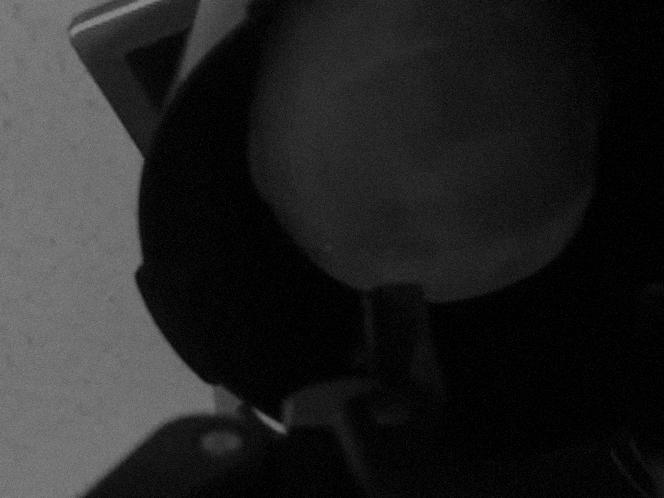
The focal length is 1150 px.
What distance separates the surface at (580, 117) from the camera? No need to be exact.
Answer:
Approximately 21 cm.
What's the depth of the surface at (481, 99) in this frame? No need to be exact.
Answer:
Approximately 20 cm.
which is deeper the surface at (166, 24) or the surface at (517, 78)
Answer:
The surface at (166, 24).
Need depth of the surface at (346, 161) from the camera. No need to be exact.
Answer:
Approximately 21 cm.
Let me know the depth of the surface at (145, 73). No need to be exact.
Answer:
Approximately 27 cm.
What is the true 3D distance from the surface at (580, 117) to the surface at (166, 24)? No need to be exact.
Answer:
Approximately 10 cm.
